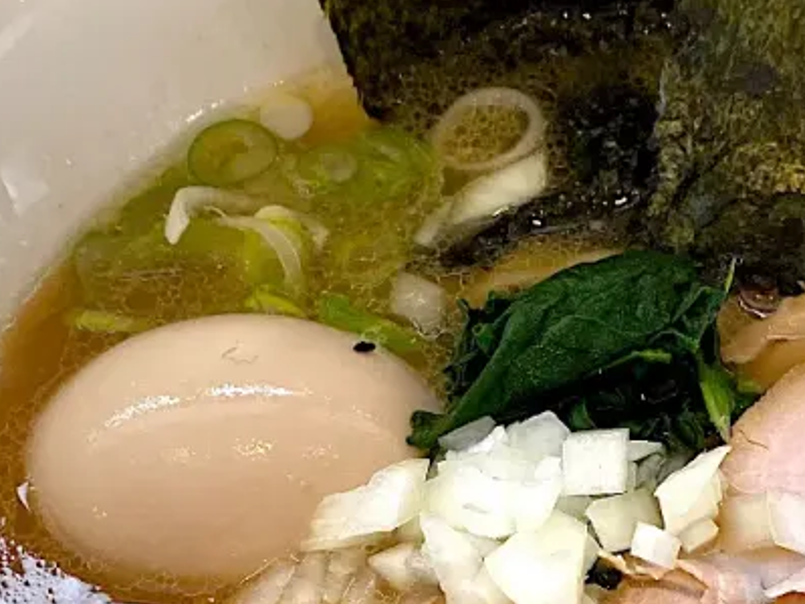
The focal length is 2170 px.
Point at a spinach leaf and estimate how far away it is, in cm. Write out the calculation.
Pixel: (600, 354)
Endpoints: (450, 368), (717, 342)
Span in the image = √((717 - 450)² + (368 - 342)²) = 268 px
Physical span ≈ 3.4 cm
Depth = focal length × physical span / span in the image = 2170 × 3.4 / 268 = 27.5 cm
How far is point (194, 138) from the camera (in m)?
0.30
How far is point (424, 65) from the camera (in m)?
0.30
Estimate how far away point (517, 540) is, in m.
0.26
